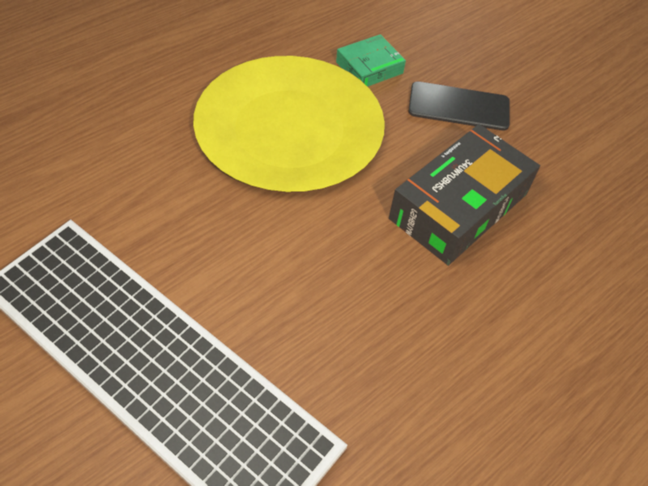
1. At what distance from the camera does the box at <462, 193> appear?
About 83.4 cm
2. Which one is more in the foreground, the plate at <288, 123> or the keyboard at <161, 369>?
The keyboard
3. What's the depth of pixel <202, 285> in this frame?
About 80.5 cm
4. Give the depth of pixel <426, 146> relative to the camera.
About 96.1 cm
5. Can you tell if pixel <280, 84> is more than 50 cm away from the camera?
Yep
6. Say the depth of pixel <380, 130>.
About 94.5 cm
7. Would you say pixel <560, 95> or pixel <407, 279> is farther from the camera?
Pixel <560, 95>
